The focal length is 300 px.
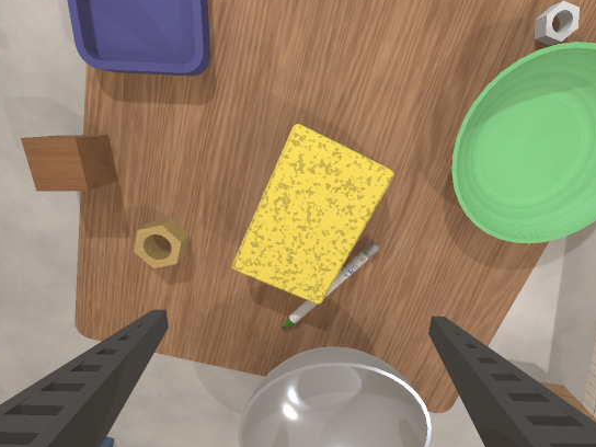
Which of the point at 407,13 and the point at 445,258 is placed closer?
the point at 407,13

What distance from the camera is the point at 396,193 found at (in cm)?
22.9

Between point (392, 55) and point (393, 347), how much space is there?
239 mm

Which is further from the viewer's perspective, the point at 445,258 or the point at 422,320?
the point at 422,320

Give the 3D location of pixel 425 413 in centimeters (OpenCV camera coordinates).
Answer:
(9.8, 14.6, 23.1)

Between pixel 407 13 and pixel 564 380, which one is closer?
pixel 407 13

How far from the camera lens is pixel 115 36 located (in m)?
0.196

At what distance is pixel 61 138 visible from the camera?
0.188 m

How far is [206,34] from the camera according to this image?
0.191 meters

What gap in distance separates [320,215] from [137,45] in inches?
6.34

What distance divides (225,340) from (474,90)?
0.921 feet

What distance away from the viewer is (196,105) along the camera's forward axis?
0.211 metres

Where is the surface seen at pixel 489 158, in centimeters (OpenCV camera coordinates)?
(13.8, -4.7, 21.5)

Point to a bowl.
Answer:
(553, 142)

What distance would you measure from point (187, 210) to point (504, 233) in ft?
0.771

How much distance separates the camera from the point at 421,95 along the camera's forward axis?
206 mm

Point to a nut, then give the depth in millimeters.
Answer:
[156, 252], 239 millimeters

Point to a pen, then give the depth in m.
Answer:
[340, 279], 0.245 m

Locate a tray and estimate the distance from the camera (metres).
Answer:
(139, 13), 0.191 metres

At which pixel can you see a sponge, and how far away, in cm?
[311,215], 19.9 cm

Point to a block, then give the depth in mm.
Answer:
(70, 162), 193 mm

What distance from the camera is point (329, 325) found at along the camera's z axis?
269 millimetres

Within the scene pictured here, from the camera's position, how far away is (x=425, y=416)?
233mm
